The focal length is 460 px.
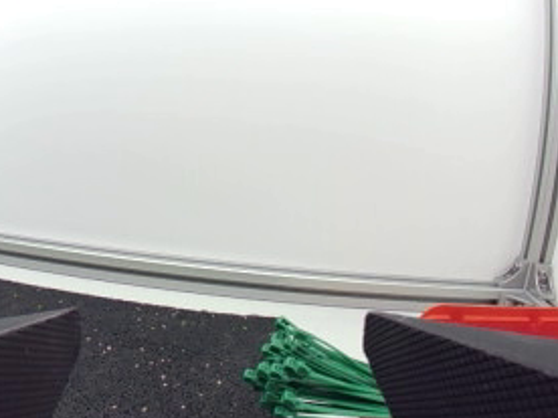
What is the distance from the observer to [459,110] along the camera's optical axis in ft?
1.974

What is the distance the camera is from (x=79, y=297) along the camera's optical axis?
1.677ft

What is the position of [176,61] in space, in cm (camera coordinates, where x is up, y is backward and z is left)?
(20.2, -59.3, 13.6)

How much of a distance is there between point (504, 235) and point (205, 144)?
1.511 feet

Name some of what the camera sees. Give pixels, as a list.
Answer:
- ties (312, 376)

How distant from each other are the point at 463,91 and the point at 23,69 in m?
0.645

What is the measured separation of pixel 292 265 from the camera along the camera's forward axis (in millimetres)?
649

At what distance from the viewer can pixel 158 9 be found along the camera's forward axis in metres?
0.577

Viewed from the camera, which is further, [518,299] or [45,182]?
[45,182]

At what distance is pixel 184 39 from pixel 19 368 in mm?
584

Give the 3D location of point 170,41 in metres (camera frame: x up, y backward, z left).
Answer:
(0.230, -0.587, 0.144)

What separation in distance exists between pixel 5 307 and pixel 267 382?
350 mm

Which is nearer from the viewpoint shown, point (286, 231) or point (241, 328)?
point (241, 328)

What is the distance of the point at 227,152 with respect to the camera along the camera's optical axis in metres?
0.619

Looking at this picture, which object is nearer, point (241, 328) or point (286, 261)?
point (241, 328)

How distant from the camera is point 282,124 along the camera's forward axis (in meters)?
0.610

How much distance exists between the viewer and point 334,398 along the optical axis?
27.1cm

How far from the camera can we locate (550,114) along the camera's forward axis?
56.4 centimetres
